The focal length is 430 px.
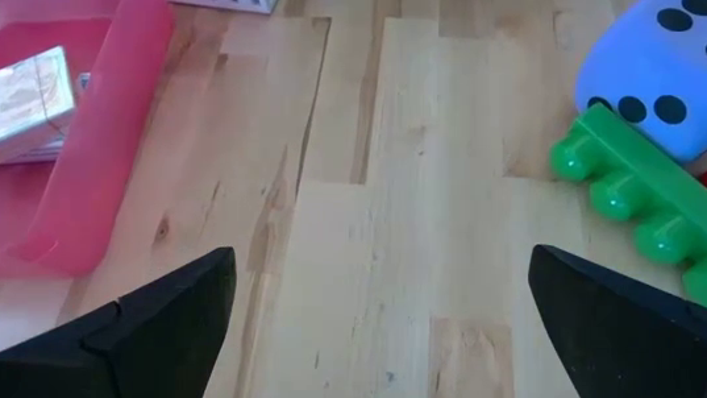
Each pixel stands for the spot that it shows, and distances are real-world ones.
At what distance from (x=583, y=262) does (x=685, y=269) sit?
0.20 meters

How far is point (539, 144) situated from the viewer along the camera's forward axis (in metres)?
0.28

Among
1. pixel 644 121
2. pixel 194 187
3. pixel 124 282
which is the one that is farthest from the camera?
pixel 194 187

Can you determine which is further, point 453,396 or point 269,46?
point 269,46

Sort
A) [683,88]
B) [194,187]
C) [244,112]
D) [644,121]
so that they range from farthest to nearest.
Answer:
[244,112] > [194,187] > [644,121] > [683,88]

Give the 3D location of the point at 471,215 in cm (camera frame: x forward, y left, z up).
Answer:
(26.4, -7.3, -1.0)

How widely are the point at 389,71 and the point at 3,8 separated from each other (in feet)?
1.14

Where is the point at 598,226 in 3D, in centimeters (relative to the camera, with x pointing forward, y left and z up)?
(25.5, -14.5, -1.6)

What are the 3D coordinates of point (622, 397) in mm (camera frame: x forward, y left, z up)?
(78, -49, -36)

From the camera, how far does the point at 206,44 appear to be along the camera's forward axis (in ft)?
1.14

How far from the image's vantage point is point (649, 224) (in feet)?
0.77

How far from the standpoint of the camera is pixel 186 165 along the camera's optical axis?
0.966 feet

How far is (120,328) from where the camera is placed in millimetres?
64

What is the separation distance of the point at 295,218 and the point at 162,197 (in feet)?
0.31

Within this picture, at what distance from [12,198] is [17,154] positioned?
0.03 metres

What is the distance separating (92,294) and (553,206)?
0.941ft

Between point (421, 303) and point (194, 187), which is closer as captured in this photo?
point (421, 303)

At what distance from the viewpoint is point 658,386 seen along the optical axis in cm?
7.0

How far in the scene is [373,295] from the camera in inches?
9.67

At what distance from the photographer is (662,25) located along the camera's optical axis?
0.714 feet

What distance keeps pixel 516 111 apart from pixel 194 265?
0.861ft

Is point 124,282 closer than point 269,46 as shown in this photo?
Yes

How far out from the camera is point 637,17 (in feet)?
0.73
